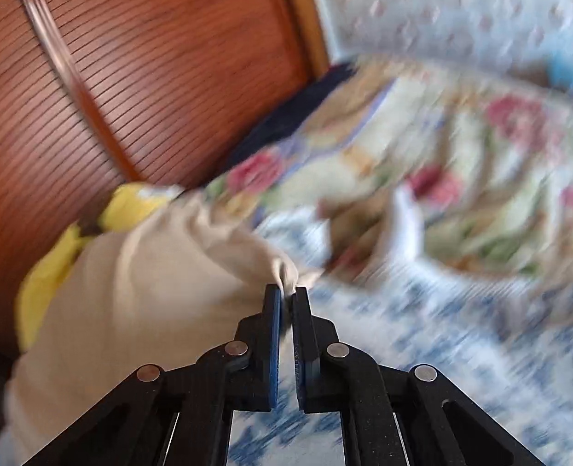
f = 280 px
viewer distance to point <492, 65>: 41 inches
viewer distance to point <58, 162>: 19 inches
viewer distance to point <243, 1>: 24 inches
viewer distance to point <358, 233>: 19 inches
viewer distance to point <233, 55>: 27 inches
